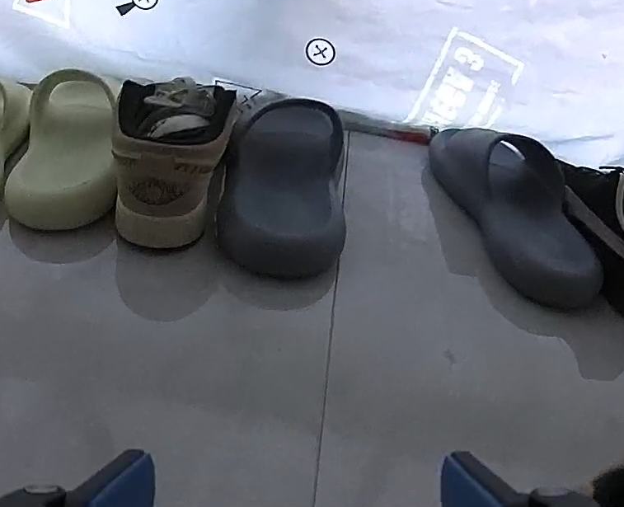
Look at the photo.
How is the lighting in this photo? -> It is rather dim, with the floor in shade and the white sheet at the top looking brighter.
Distance, the tan sneaker near x=171, y=171 to the glossy grey floor near x=331, y=364? Reply in plain English. -> About 17.7 centimeters.
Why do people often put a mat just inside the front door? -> It catches dirt and water from people's feet before they walk through the house.
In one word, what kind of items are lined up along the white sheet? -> Footwear
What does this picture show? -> Several slides and sneakers are lined up on a grey tiled floor against a white printed sheet, with gripper tips at the bottom edge.
nearer the camera? the grey slide near x=286, y=195 or the surface at x=95, y=65
Reply in plain English. -> The grey slide near x=286, y=195 is the nearer one.
